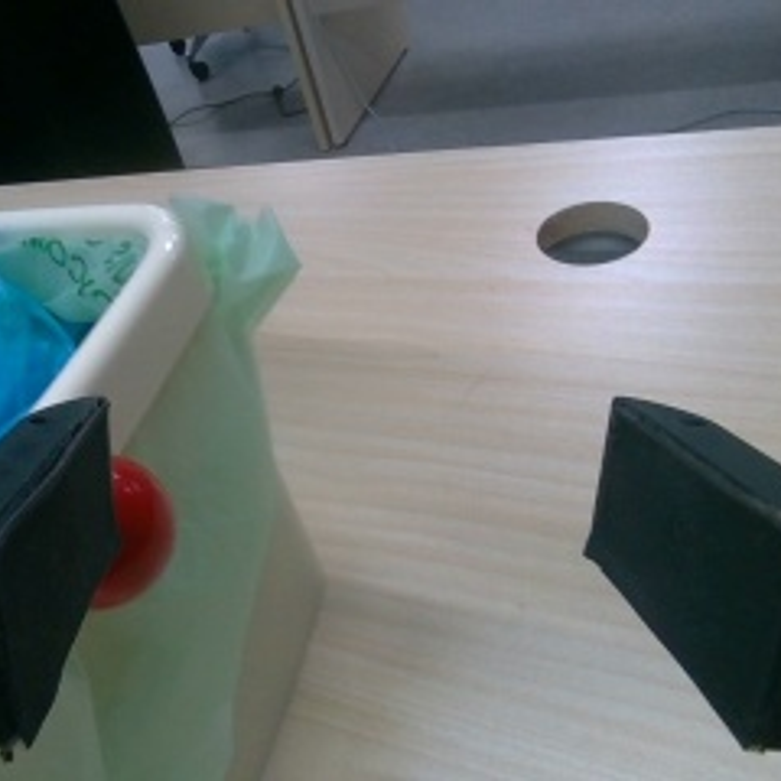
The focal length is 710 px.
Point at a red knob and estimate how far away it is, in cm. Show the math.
Position in the image: (138, 528)
Endpoints: (131, 600), (146, 471)
Apparent size = √((146 - 131)² + (600 - 471)²) = 130 px
Real size ≈ 2.0 cm
Depth = focal length · real size / apparent size = 710 · 2.0 / 130 = 10.9 cm
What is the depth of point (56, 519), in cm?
7.6
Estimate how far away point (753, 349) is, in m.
0.266
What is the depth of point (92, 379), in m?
0.124
